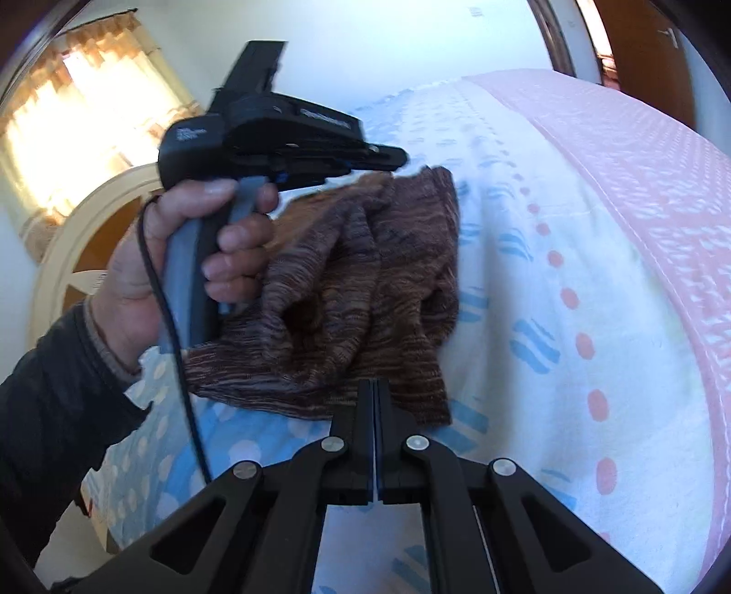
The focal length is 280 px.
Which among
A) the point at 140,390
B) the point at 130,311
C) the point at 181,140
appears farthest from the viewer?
the point at 140,390

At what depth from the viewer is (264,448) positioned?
0.152 metres

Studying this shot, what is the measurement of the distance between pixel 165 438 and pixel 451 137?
0.520m

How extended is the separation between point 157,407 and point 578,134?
2.021ft

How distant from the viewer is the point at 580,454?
0.080m

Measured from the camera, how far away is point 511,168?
22.8 centimetres

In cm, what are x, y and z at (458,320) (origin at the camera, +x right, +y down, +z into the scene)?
(5.1, 0.3, 15.5)

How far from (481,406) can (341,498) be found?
79mm

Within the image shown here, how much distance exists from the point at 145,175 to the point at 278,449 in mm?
1681

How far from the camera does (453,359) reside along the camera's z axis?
140mm

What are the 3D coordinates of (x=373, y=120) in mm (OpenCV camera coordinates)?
(16, -541, 653)

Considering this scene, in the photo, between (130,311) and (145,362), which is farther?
(145,362)

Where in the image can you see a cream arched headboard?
(69,256)

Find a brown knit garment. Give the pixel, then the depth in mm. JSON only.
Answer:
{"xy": [366, 283], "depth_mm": 174}

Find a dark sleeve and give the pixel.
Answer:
(50, 425)

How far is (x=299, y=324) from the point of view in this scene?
16.1 centimetres

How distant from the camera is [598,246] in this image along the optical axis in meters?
0.134

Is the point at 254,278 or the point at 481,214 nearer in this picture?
the point at 254,278

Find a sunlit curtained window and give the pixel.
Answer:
(78, 105)

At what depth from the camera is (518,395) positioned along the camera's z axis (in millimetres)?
110

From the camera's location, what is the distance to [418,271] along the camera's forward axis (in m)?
0.168
